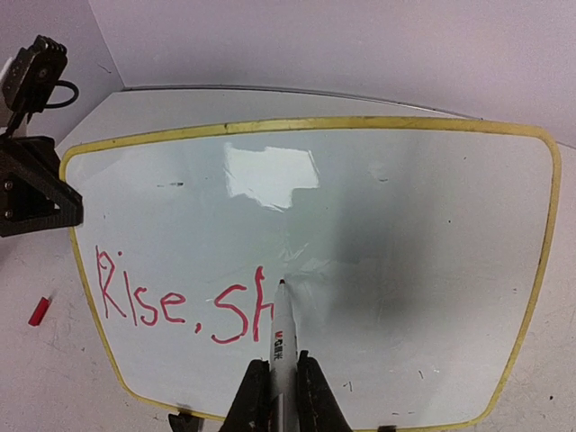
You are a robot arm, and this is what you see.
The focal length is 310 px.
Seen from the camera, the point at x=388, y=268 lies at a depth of 14.7 cm.
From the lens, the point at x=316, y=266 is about 15.3 cm away.
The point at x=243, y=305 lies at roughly 16.8 cm from the camera.
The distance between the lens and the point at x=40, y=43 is 13.9 cm.
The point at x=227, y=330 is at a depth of 17.5 cm.
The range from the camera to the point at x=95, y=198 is 16.7 cm.
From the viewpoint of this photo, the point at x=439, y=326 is 15.0 cm away.
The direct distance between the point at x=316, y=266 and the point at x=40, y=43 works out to 22.4 cm.
